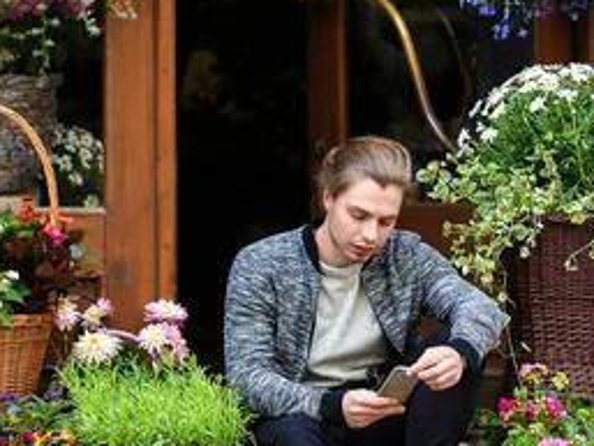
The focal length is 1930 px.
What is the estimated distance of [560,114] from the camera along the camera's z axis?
550 centimetres

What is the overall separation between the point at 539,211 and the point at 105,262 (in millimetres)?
1300

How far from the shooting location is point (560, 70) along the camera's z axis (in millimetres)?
5629

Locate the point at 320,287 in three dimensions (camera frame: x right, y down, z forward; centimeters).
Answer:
(6, 18, 526)

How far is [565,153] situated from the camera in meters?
5.54

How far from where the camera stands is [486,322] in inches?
202

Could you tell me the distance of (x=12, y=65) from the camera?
5751 mm

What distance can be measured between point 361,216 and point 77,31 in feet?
3.87

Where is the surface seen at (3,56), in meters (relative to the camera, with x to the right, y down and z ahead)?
(-0.86, -0.49, 5.63)

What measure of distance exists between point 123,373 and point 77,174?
2.40ft

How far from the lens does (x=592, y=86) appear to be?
18.2ft

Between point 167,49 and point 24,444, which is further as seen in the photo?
point 167,49

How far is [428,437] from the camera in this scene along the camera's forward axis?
511 cm

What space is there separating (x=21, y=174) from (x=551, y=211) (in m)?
1.58

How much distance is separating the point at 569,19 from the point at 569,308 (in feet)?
3.41

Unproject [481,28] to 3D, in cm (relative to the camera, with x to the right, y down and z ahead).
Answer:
(62, -66, 657)

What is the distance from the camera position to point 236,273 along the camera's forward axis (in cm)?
521

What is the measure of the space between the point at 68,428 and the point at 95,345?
14.7 inches

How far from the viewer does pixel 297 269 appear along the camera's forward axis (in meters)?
5.22

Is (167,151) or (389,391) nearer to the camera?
(389,391)

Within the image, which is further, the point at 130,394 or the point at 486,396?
the point at 486,396
